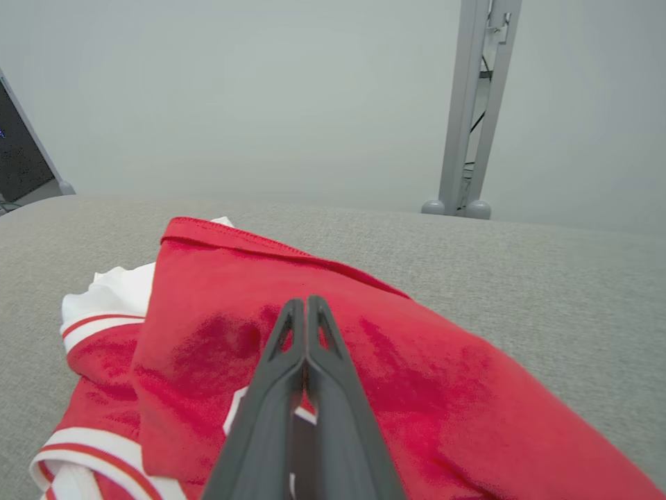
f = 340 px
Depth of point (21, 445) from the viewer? 155 millimeters
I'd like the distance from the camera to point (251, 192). 727 millimeters
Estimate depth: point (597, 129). 509 millimeters
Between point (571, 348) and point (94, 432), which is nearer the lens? point (94, 432)
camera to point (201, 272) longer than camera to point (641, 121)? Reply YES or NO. NO
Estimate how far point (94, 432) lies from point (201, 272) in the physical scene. 84 millimeters
